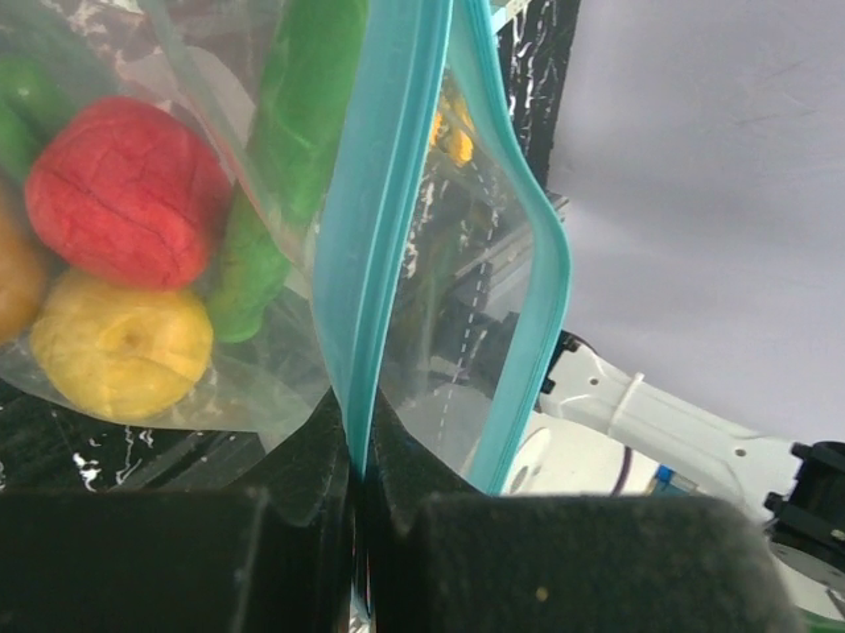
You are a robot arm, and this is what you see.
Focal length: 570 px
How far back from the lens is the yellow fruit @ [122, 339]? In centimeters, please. About 22.3 centimeters from the camera.
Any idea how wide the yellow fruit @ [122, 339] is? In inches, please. 2.7 inches, roughly.
